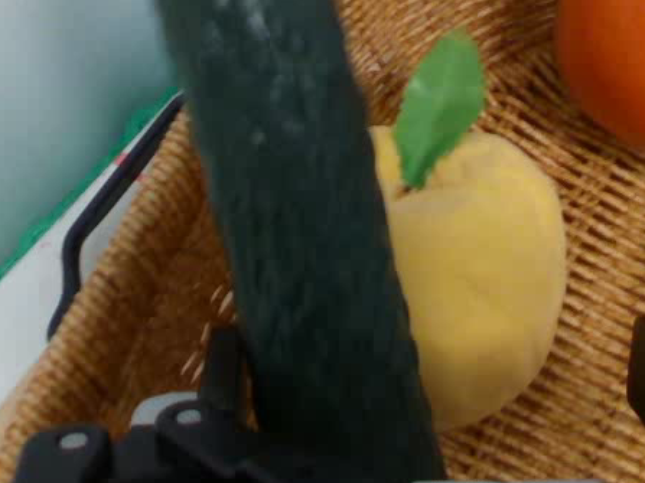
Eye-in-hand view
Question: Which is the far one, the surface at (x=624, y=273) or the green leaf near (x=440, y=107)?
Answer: The surface at (x=624, y=273)

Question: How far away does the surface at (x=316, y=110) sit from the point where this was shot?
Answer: 14.3 cm

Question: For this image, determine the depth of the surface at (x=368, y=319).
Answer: 15.8 cm

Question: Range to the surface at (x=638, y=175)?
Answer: 28.5 cm

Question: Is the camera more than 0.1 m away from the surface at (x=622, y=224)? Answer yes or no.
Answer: Yes

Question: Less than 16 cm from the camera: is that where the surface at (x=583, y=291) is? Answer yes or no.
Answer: No

